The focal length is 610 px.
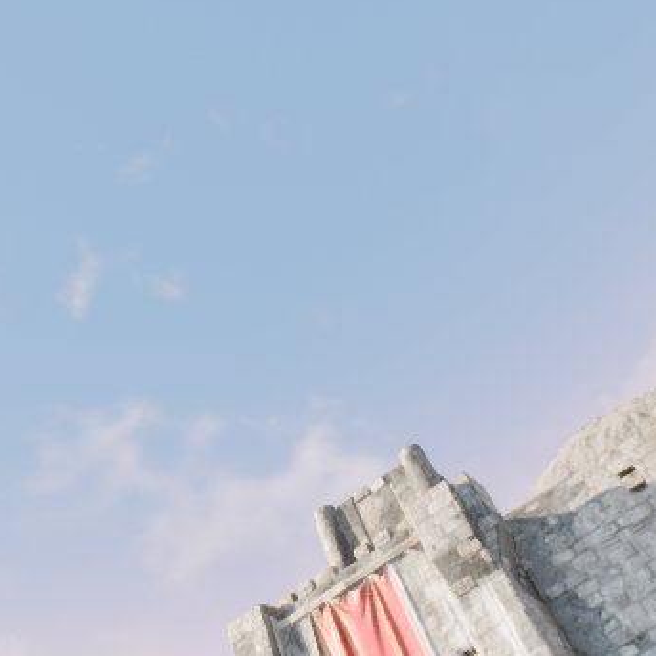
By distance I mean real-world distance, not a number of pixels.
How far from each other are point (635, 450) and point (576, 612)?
519 centimetres

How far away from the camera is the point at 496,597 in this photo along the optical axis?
615 inches

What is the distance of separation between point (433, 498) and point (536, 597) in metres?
4.13

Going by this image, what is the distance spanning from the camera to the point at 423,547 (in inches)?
685

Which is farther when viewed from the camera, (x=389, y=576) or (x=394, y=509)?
(x=394, y=509)

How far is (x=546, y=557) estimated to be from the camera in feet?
60.3

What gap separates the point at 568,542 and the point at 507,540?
2.50 m

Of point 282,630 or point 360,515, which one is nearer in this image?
point 282,630

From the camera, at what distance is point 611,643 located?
640 inches

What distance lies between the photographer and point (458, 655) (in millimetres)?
15422

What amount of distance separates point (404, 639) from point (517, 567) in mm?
3878

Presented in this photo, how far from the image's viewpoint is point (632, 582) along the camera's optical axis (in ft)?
55.1

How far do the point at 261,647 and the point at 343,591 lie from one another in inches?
129

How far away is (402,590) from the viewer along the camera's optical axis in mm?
17109

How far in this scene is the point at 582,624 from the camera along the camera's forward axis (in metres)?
16.9

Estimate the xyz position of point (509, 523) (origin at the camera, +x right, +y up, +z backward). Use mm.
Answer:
(5912, -6482, -19524)

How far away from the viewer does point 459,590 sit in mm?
16238

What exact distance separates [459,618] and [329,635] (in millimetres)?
4129

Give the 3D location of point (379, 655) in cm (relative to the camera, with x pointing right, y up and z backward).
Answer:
(149, -940, -1637)

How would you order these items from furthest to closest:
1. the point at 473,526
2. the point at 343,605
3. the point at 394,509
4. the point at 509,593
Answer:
the point at 394,509 → the point at 343,605 → the point at 473,526 → the point at 509,593

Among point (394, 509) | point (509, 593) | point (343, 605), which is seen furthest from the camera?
point (394, 509)

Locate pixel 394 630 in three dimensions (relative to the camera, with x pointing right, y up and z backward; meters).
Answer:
(1.93, -8.71, -16.52)

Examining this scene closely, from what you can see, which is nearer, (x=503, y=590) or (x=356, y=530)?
(x=503, y=590)
